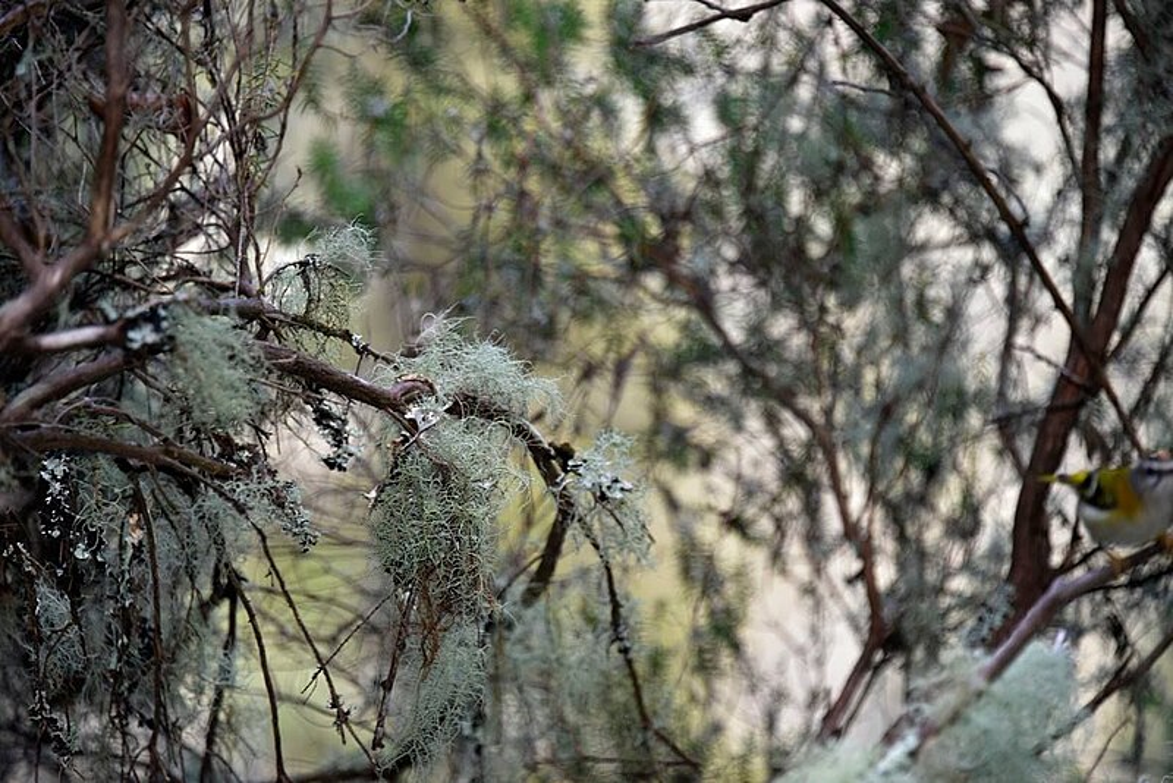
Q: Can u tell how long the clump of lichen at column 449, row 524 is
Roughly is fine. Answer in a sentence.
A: The span of the clump of lichen at column 449, row 524 along its longest direction is 17 centimeters.
